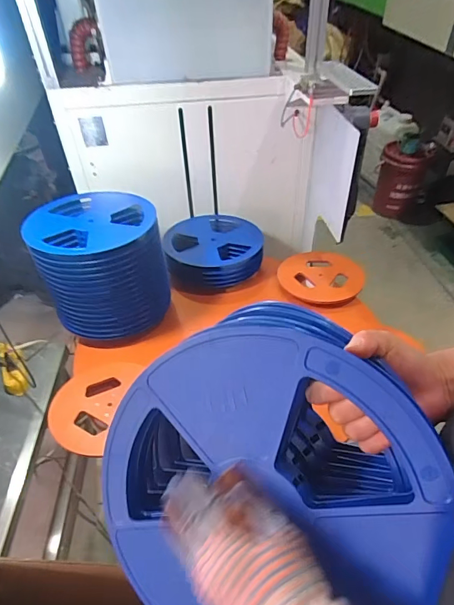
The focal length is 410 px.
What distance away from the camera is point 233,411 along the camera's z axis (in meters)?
0.336

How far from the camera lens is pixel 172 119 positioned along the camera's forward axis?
52.96 inches

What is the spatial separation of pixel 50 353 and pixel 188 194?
2.271 ft

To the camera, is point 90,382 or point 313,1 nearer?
point 90,382

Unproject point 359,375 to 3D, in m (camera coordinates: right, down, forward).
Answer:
(0.098, 0.055, 0.291)

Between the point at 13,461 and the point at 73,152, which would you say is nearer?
the point at 13,461

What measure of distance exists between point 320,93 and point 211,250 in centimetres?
49.3

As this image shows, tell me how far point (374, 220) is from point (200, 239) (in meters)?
1.705

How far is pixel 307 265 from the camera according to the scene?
4.402 ft

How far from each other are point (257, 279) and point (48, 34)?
83.9 cm

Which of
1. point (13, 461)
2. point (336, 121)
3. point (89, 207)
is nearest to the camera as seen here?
point (13, 461)

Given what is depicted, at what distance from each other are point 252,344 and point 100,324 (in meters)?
0.870

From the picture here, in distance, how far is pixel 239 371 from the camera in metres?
0.332

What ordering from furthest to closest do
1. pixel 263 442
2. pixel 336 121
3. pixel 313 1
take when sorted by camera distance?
pixel 313 1, pixel 336 121, pixel 263 442

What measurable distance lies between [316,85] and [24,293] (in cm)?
158.6

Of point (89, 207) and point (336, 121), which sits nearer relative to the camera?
point (89, 207)

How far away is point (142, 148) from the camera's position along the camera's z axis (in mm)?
1364

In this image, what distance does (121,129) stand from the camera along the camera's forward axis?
1.312m

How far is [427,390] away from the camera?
320mm

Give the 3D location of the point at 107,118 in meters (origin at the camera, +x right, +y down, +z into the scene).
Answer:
(-0.324, -0.486, 1.278)

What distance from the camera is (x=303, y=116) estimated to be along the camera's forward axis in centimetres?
141.8

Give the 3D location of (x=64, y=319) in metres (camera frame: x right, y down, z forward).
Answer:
(-0.420, 0.058, 1.094)

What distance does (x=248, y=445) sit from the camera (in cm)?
32.8
